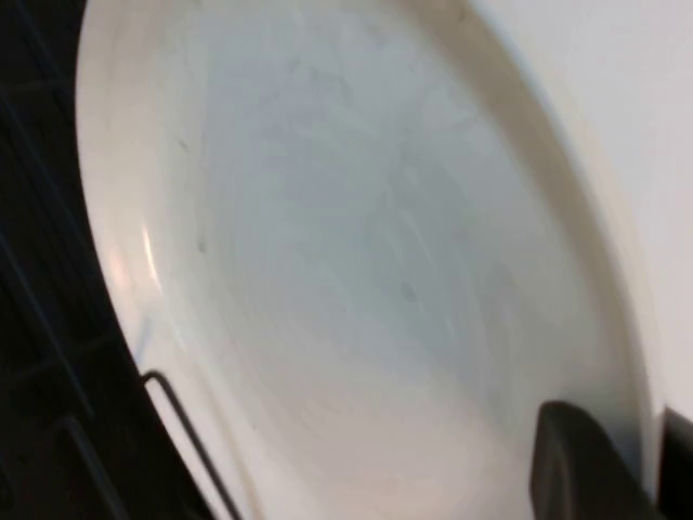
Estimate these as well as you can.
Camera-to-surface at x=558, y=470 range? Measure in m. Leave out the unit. 0.098
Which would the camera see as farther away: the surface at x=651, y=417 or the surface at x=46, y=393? surface at x=46, y=393
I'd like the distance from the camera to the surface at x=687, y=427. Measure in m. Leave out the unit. 0.101
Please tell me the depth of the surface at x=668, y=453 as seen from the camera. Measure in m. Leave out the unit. 0.097
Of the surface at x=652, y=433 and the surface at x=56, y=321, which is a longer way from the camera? surface at x=56, y=321
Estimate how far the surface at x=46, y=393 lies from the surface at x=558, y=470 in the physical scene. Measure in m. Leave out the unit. 0.264
